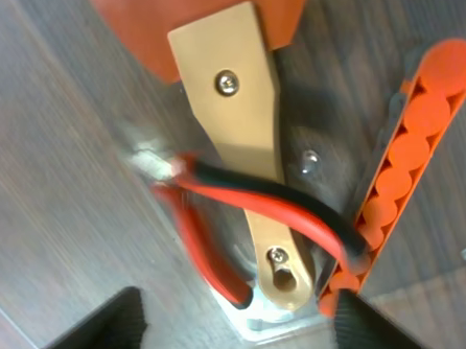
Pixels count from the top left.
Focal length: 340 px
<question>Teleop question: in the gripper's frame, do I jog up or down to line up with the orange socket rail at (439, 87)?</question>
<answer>Up.</answer>
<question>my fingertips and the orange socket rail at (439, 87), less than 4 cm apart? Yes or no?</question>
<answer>No.</answer>
